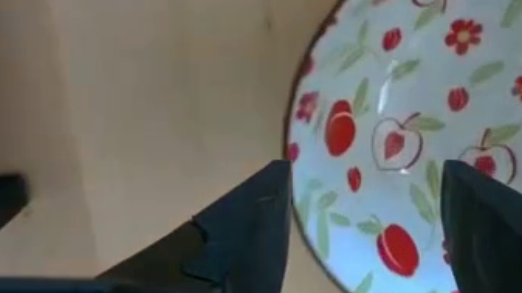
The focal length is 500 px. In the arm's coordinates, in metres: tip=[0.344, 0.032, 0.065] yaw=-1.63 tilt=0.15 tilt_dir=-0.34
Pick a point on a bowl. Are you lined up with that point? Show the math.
Bowl: at (511, 55)
Where the gripper would land: (346, 121)
Error right in the image ~ 0.057 m
Error up in the image ~ 0.020 m
Image right, in the arm's axes = (cos(yaw), sin(yaw)) = (cos(-1.63), sin(-1.63)) = (-0.059, -0.998)
Image up, in the arm's axes = (-sin(yaw), cos(yaw)) = (0.998, -0.059)
Move = error right * image right + error up * image up = 0.057 * (-0.059, -0.998) + 0.020 * (0.998, -0.059) = (0.017, -0.058) m
Goal = tip + move = (0.344, 0.032) + (0.017, -0.058) = (0.361, -0.026) m
Length of the move = sqrt(0.017**2 + (-0.058)**2) = 0.060 m
Lined up (within 0.02 m)? 0.060 >= 0.02, so no
